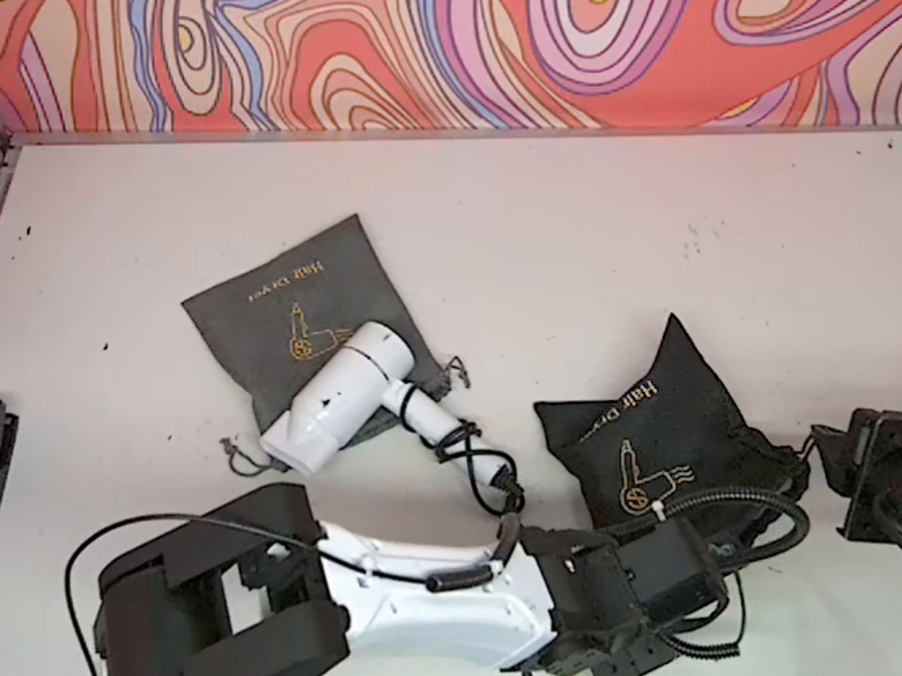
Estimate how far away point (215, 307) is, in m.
1.07
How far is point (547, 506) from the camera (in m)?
0.93
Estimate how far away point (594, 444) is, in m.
0.92
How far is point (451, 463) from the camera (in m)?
0.93
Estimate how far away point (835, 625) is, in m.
0.87
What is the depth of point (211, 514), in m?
0.50
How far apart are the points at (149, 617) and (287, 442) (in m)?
0.43
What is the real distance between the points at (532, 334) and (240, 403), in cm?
30.8
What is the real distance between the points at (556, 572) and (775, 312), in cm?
55.3
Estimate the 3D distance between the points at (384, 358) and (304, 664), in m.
0.52
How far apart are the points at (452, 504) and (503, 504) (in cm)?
4.9
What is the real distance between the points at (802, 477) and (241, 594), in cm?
52.2
